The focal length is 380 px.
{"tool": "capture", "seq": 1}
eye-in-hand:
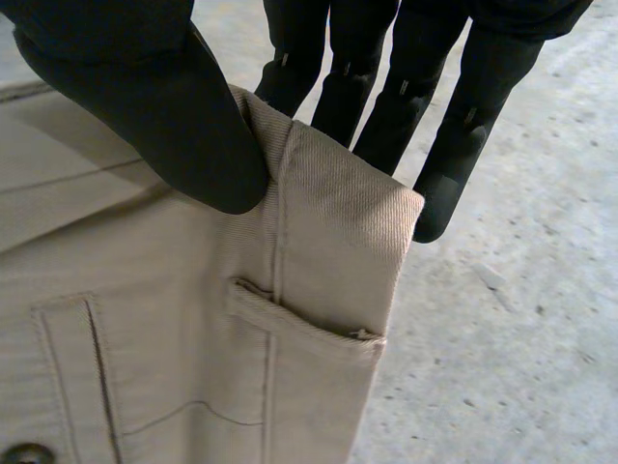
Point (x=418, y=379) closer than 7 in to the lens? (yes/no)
no

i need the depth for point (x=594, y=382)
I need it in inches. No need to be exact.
18 in

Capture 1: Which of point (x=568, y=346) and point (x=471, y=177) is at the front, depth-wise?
point (x=568, y=346)

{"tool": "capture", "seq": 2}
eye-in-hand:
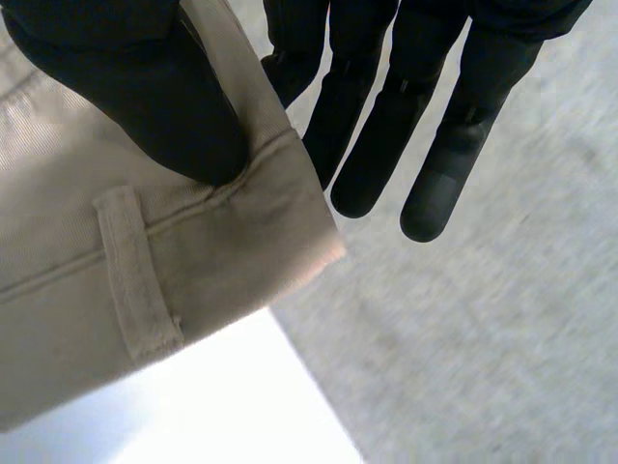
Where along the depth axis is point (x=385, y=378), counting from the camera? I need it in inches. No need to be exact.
25 in

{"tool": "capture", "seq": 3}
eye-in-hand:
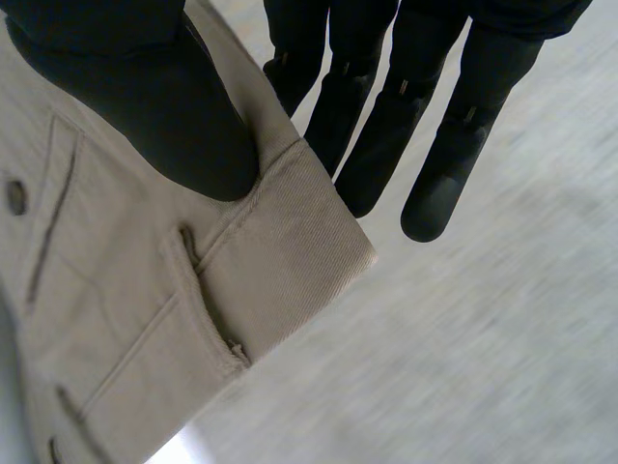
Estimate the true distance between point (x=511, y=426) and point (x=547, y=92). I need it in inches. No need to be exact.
17 in

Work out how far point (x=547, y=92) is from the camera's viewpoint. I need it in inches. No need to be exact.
20 in

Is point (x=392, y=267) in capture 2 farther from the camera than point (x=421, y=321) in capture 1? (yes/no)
yes

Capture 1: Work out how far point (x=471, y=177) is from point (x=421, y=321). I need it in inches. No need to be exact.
9 in

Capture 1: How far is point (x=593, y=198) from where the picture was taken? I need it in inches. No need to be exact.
21 in

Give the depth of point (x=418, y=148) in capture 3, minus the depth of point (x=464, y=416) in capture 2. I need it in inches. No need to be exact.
-3 in

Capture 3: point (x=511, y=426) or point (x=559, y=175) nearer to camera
point (x=511, y=426)

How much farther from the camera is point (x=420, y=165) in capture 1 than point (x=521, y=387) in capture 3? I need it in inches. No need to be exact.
5 in

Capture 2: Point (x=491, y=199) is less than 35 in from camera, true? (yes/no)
yes

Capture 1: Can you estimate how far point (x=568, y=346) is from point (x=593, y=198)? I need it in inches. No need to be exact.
8 in

